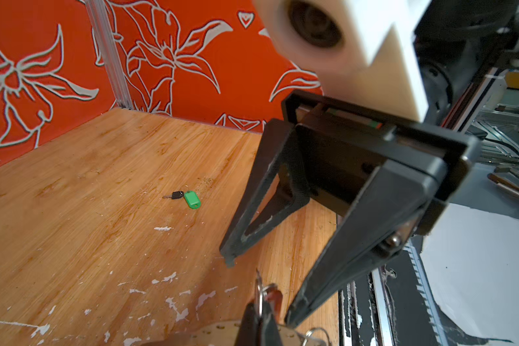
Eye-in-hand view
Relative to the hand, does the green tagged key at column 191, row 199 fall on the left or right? left
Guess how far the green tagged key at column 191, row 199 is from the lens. approx. 0.43 m
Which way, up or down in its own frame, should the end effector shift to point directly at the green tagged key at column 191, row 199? down
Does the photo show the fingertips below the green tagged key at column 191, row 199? yes
